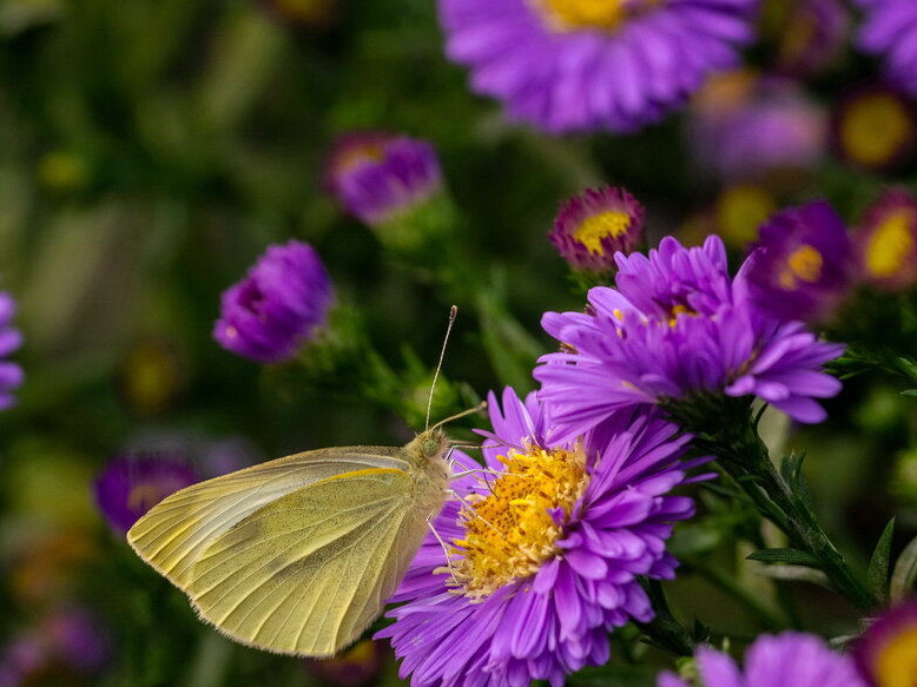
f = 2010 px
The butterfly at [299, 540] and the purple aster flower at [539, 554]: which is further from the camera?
the butterfly
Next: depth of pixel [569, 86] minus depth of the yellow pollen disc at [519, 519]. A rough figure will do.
approximately 0.05 m
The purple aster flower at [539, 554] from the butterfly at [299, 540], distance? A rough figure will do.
approximately 0.04 m
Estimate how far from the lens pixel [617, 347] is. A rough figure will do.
approximately 0.15 m
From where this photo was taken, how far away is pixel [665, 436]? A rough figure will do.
approximately 0.15 m
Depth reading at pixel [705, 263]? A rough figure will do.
approximately 0.15 m
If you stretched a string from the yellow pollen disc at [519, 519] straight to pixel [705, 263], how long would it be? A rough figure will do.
approximately 0.03 m
